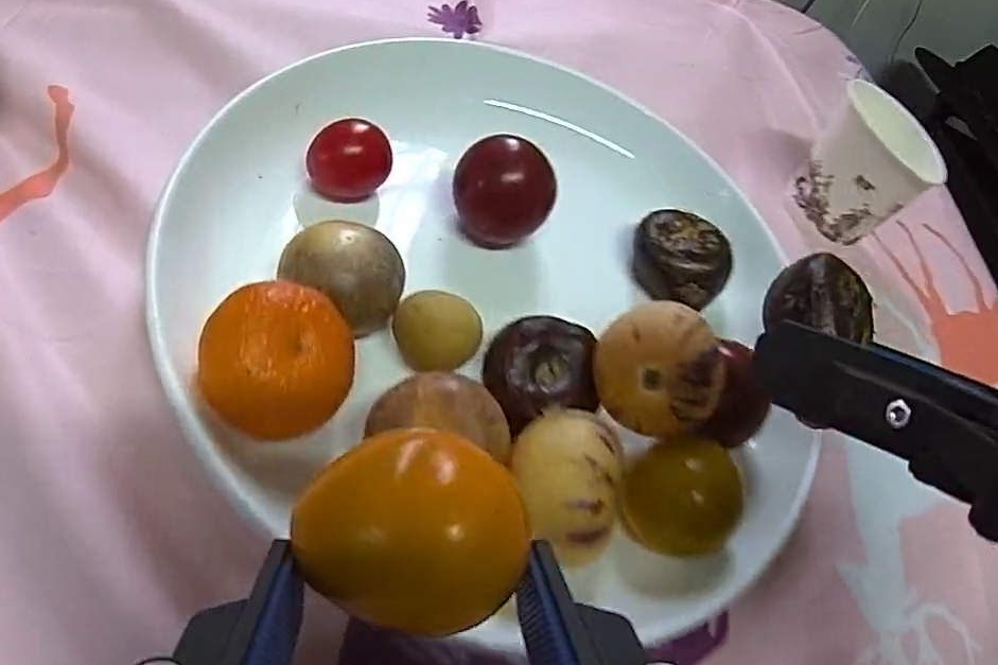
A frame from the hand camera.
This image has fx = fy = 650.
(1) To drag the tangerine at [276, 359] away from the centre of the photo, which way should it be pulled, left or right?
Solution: Left.
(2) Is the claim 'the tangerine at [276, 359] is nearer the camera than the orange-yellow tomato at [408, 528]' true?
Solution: No.
